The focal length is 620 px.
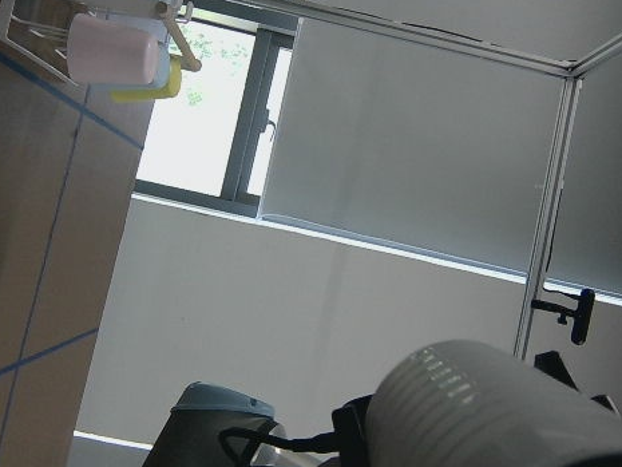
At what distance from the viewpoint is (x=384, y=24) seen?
4.457 ft

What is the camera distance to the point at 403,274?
2483 mm

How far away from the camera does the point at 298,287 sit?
2.464 metres

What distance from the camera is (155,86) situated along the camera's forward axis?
29.79 inches

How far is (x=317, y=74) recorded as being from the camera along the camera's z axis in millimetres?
2540

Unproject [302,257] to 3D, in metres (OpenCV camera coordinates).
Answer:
(-0.031, 0.094, 2.465)

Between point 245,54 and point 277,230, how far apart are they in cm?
84.3

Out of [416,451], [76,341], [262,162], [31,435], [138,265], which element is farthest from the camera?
[262,162]

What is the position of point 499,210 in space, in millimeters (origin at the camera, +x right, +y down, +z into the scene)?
(792, -95, 2586)

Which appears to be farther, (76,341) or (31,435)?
(76,341)

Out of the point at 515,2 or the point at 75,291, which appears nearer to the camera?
the point at 75,291

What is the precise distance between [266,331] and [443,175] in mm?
960

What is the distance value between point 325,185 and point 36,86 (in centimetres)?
181.0

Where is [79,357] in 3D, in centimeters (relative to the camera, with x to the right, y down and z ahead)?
(-45.9, 24.6, 126.5)

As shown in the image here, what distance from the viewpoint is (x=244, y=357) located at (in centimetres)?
245.9

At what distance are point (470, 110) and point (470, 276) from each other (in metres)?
0.691

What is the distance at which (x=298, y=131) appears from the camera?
8.368ft

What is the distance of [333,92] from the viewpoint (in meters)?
2.544

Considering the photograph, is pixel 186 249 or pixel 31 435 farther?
pixel 186 249

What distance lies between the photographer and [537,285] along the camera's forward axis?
1359 millimetres

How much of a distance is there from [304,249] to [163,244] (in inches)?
21.49

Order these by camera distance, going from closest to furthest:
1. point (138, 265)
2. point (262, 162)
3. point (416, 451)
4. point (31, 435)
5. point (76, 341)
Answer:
point (416, 451) → point (31, 435) → point (76, 341) → point (138, 265) → point (262, 162)

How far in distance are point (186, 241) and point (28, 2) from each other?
1.755 meters
